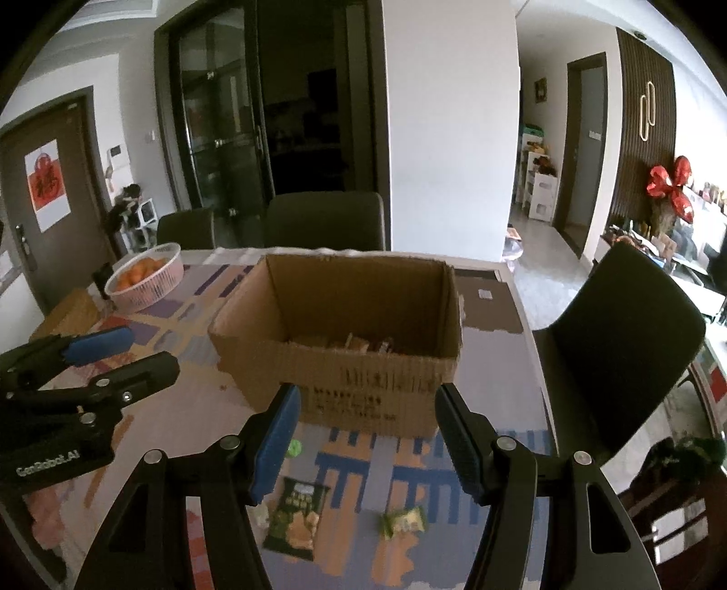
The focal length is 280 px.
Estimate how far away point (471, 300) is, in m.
0.47
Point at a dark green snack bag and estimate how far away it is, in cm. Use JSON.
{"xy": [294, 521], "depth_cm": 20.4}
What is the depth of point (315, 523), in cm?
20.4
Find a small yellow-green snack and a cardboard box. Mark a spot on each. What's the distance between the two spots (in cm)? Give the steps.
Small yellow-green snack: at (400, 521), depth ≈ 20.0 cm
Cardboard box: at (377, 297), depth ≈ 33.3 cm
Offset in the image plane ≈ 20.6 cm
Depth offset = 33.3 - 20.0 = 13.3 cm
Distance = √(offset in the image plane² + depth offset²) = √(20.6² + 13.3²) = 24.5 cm
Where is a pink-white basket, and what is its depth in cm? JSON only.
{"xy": [155, 287], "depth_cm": 51.8}
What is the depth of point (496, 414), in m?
0.29
